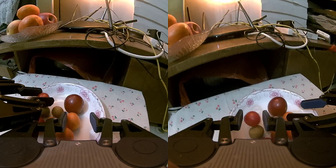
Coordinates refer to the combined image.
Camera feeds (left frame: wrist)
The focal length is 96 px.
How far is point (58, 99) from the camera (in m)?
0.232
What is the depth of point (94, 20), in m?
0.394
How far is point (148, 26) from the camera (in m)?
0.327
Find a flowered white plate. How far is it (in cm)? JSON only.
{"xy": [98, 100], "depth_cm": 19.1}
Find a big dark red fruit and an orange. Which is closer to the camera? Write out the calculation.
Big dark red fruit: at (73, 104), depth ≈ 18.3 cm
Orange: at (73, 121), depth ≈ 16.1 cm
Compare the depths: 16.1 < 18.3
Closer: orange
